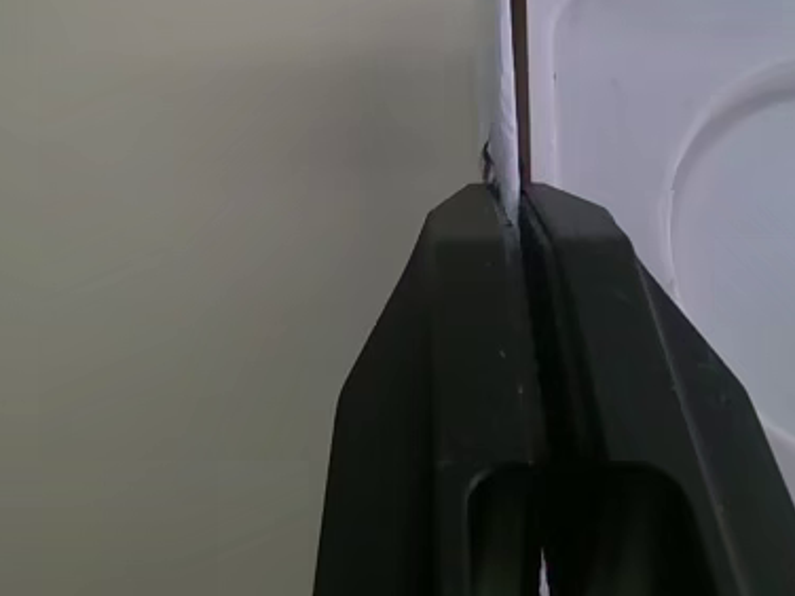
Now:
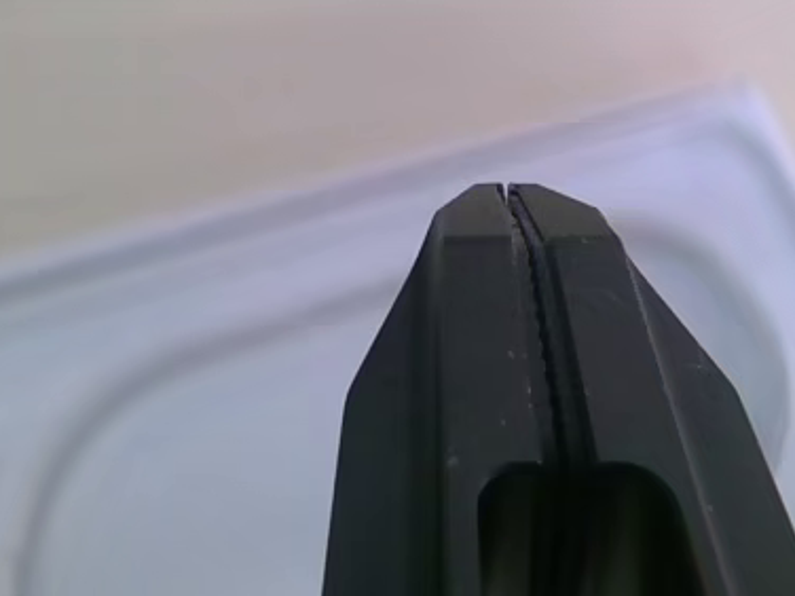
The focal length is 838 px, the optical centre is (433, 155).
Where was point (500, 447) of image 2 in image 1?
on the gripper
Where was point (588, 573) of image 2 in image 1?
on the gripper
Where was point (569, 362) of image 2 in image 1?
on the gripper
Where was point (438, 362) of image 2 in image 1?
on the gripper
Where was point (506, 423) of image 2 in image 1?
on the gripper
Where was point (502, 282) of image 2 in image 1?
on the gripper
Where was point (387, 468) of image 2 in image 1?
on the gripper
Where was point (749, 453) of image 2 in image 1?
on the gripper
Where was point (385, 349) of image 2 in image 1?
on the gripper
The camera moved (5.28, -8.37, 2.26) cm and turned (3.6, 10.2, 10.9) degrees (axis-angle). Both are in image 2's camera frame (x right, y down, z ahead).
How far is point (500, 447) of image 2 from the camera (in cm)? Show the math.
Match in image 1: it moves with the camera, so can't triangulate
Depth ≈ 5.8 cm
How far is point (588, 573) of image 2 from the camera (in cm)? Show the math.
Match in image 1: it moves with the camera, so can't triangulate
Depth ≈ 6.1 cm
